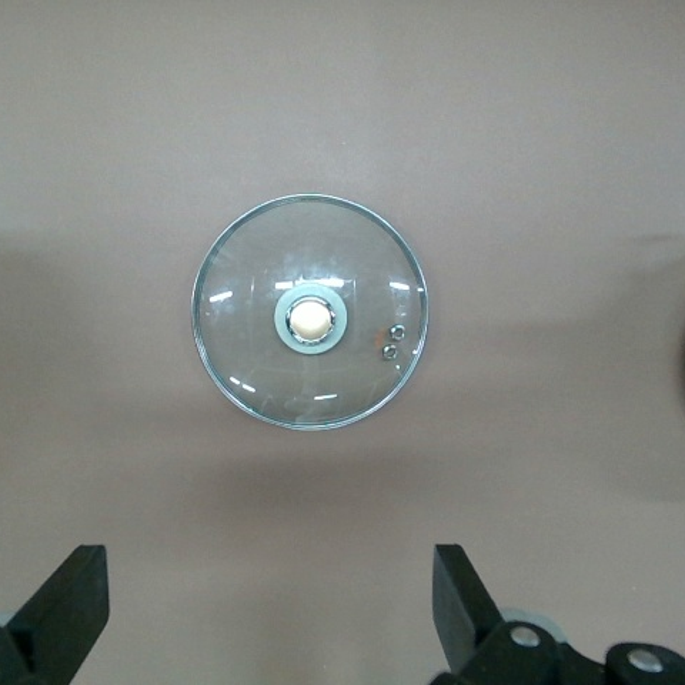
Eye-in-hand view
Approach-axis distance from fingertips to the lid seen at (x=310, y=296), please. 14.6 inches.
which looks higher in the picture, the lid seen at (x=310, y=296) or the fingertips The lid seen at (x=310, y=296).
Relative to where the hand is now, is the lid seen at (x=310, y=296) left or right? Right.
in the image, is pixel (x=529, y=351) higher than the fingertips Yes.
